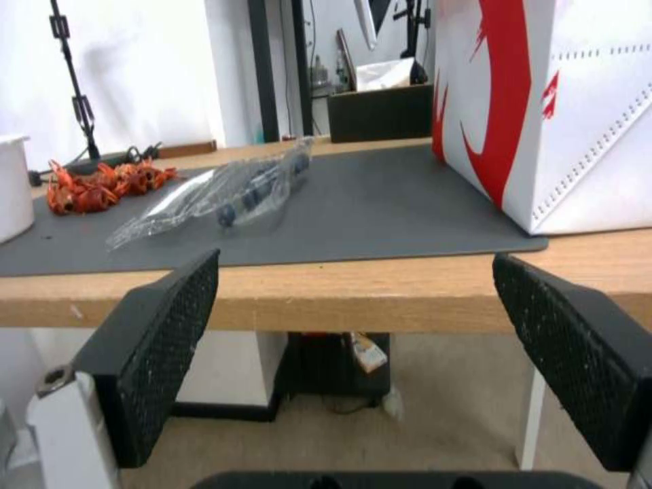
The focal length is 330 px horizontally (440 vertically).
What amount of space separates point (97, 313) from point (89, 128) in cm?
71.9

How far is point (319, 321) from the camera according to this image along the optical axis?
230mm

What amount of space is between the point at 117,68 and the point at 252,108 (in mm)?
385

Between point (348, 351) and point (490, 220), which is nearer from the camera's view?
point (490, 220)

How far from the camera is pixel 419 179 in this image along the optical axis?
42.2 cm

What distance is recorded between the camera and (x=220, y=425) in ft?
3.903

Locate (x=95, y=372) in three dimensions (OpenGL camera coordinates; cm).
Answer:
(-4.7, -1.9, -6.6)

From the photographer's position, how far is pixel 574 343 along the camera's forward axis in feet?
0.267

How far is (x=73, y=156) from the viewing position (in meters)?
1.005

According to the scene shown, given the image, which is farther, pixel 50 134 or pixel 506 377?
pixel 506 377

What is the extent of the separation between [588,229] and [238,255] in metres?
0.283

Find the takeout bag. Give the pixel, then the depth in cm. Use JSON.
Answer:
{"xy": [543, 103], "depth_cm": 22.3}

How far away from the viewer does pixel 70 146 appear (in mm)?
998

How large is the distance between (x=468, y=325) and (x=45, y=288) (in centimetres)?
34.9

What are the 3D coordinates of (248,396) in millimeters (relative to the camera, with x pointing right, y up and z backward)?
(-280, -399, -1173)

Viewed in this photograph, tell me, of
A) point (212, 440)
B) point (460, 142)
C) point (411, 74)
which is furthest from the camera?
point (212, 440)

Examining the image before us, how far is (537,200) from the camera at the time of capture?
0.241m

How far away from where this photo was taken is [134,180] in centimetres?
53.1
